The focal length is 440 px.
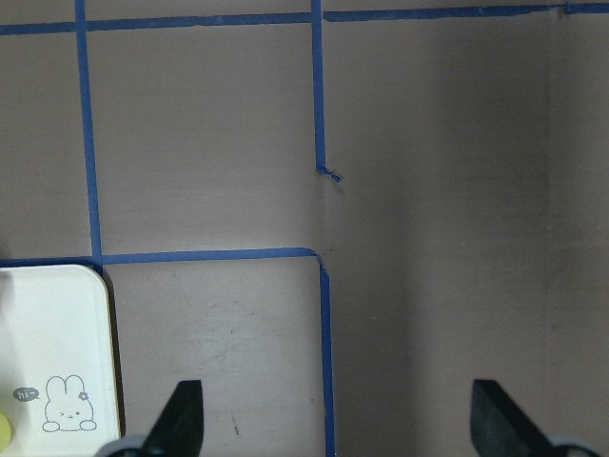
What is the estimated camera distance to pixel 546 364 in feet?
1.572

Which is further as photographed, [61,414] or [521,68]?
[61,414]

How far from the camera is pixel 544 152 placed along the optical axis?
46.0cm

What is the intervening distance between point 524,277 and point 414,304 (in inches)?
4.76

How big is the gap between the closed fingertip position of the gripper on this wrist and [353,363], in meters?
0.333

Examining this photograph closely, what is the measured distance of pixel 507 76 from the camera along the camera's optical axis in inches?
17.85

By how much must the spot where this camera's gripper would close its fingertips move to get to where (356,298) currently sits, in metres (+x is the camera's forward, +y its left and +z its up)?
(0.313, -0.041, -0.016)

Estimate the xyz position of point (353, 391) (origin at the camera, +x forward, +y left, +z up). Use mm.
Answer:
(482, -51, -176)

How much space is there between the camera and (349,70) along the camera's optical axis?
0.453m

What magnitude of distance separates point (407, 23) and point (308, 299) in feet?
0.995

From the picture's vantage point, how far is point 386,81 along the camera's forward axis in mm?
454

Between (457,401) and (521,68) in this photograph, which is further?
(457,401)

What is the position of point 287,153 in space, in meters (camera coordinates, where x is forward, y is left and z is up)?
(0.460, 0.020, 0.080)

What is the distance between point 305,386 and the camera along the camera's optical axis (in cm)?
48.2

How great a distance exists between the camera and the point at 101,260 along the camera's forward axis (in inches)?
18.52

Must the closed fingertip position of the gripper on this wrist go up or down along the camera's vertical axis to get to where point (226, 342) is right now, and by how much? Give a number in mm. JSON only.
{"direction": "down", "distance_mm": 64}

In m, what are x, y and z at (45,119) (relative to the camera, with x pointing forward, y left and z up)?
(0.457, 0.272, 0.115)

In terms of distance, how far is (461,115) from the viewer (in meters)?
0.457

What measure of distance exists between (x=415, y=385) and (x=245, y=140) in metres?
0.320

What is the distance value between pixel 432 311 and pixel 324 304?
116mm

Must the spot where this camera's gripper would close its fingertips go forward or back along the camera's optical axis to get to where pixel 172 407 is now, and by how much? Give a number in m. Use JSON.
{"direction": "back", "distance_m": 0.035}

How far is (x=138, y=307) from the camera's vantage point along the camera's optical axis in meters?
0.474

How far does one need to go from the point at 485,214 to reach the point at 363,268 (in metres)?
0.141

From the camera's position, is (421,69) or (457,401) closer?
(421,69)

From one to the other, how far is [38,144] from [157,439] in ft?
1.469
